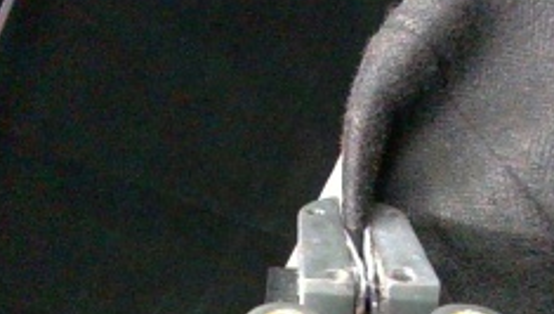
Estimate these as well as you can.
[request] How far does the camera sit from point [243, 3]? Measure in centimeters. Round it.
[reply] 121 centimeters.
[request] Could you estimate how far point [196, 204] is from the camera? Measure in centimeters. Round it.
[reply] 128 centimeters.
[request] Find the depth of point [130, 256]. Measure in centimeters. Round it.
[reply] 125 centimeters.
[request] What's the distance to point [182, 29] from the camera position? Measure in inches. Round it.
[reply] 46 inches.
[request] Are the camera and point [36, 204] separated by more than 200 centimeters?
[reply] No.
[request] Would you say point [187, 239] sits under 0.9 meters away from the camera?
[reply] No.
